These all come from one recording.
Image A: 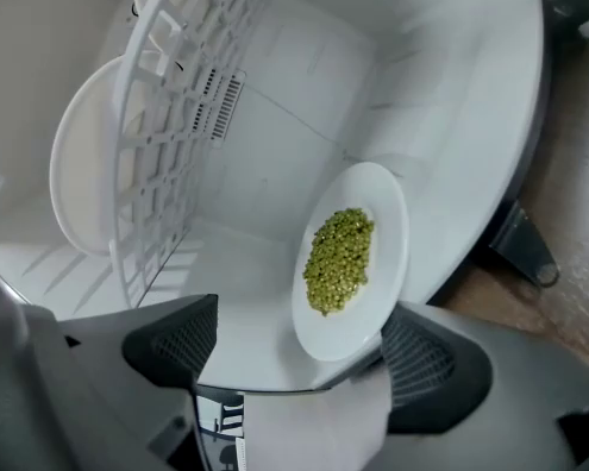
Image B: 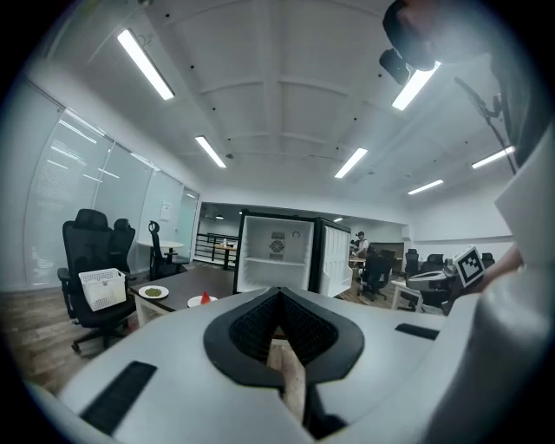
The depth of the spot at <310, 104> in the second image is 81.1 inches.
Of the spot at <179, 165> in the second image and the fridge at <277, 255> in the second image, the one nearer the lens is the fridge at <277, 255> in the second image.
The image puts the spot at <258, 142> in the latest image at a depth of 134.8 inches.
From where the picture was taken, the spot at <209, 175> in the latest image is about 171.4 inches away.
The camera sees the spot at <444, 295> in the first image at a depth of 3.5 inches.
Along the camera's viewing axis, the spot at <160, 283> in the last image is 24.1 inches out.
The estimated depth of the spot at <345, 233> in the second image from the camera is 33.8 inches.
